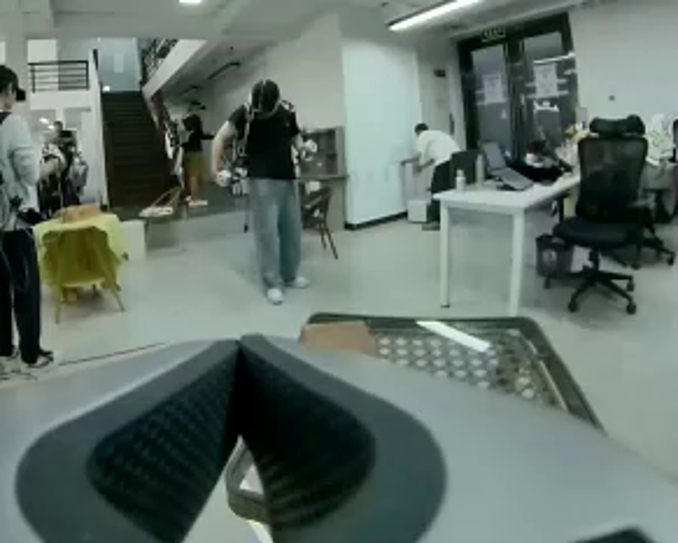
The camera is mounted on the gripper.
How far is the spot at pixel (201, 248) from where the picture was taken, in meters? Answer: 3.87 m
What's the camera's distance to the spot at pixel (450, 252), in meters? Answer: 2.38 m
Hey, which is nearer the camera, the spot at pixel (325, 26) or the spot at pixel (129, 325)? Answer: the spot at pixel (129, 325)
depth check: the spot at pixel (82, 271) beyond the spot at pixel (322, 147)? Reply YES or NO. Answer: NO
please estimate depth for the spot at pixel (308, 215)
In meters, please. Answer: 3.31 m
